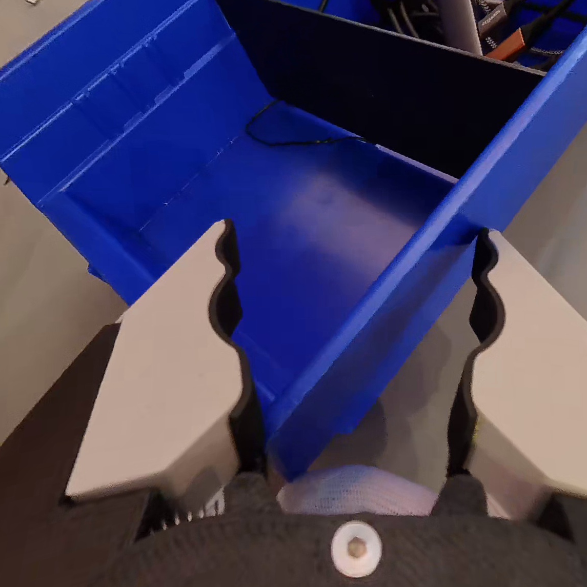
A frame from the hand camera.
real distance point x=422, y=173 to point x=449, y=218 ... 123mm
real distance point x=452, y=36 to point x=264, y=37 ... 102mm
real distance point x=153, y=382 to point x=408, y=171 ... 183mm
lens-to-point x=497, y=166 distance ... 107mm
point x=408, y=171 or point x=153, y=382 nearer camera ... point x=153, y=382
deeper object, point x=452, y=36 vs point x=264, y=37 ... point x=264, y=37
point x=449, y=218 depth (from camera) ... 104mm
